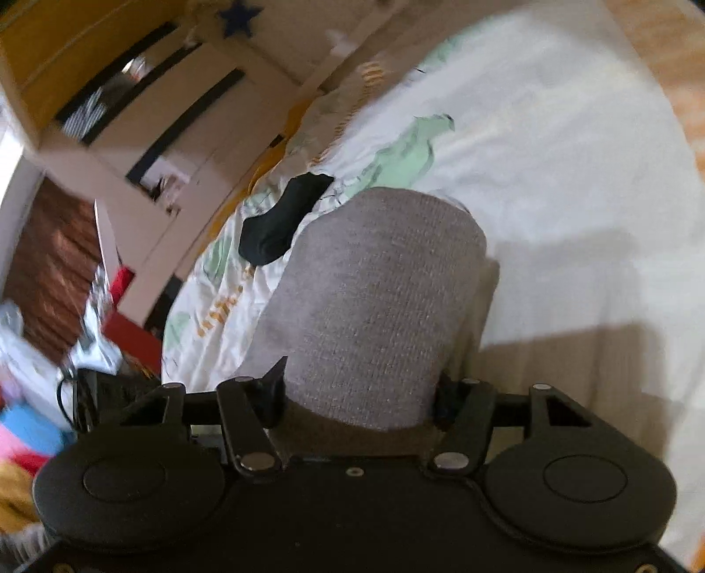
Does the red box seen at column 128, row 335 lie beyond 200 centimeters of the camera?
no
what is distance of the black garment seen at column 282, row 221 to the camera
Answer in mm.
626 millimeters
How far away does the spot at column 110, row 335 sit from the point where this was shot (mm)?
849 millimeters
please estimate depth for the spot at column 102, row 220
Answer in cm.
115.2 centimeters
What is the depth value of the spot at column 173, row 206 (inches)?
40.7 inches
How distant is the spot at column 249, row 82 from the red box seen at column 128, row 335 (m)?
1.115 meters
